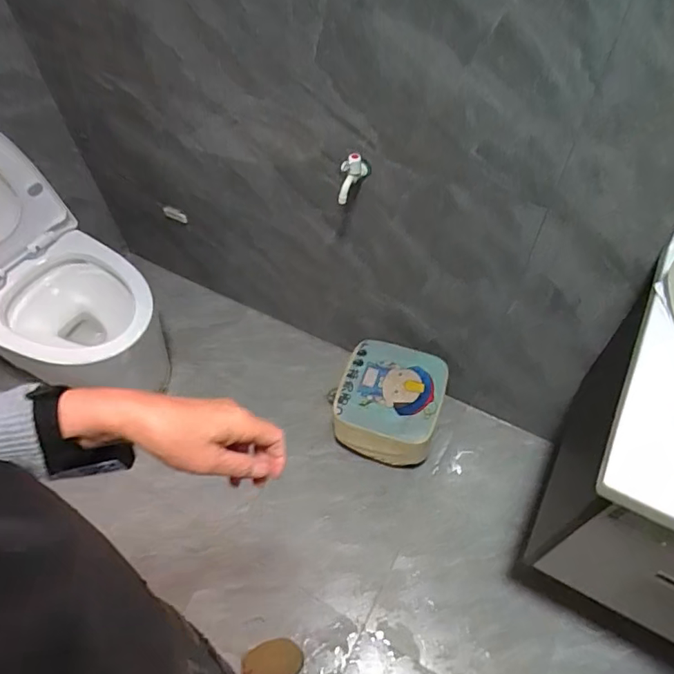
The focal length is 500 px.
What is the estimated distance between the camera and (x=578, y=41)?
779 mm

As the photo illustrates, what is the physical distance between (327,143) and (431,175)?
0.919ft

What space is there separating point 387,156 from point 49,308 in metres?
0.960

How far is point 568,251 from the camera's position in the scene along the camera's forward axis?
39.07 inches

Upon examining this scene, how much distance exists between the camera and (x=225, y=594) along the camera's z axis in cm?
122.7

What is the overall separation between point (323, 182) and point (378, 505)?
85.7 centimetres

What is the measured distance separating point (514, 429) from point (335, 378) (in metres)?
0.560

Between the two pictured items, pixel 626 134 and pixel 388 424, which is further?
pixel 388 424

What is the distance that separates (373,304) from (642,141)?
0.794 m

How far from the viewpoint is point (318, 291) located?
1.518 m

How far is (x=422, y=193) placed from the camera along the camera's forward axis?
1121 millimetres

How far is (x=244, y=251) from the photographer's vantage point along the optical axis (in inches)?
60.44

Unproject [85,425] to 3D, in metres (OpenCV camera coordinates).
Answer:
(-0.185, 0.065, 0.370)

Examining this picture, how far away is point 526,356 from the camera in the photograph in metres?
1.297

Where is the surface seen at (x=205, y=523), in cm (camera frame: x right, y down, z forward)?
(-34.8, 49.3, 133.3)

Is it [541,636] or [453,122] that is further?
[541,636]

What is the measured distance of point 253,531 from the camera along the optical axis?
52.34 inches

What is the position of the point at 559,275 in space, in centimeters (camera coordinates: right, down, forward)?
(46.5, -12.9, 105.4)

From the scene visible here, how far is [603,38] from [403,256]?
63.6 cm

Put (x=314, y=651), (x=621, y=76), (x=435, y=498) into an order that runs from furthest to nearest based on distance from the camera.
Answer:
(x=435, y=498) > (x=314, y=651) > (x=621, y=76)

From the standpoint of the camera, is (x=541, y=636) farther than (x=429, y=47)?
Yes

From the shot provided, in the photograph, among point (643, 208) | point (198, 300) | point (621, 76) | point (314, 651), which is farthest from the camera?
point (198, 300)

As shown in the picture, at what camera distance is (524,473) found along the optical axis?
1416 mm
